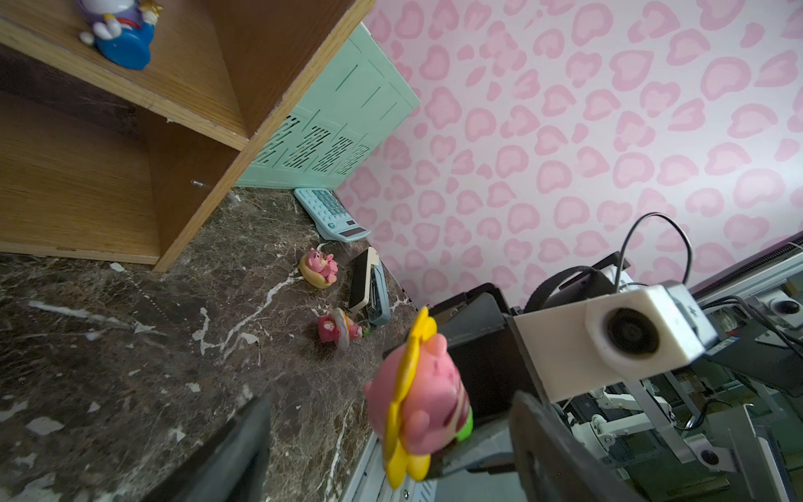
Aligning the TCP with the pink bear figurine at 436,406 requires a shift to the right.
